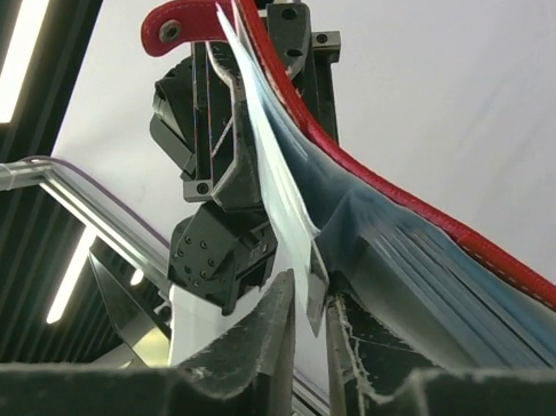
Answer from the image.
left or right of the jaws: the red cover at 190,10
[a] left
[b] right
a
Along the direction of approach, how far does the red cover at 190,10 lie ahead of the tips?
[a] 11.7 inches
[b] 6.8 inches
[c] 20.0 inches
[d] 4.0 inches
d
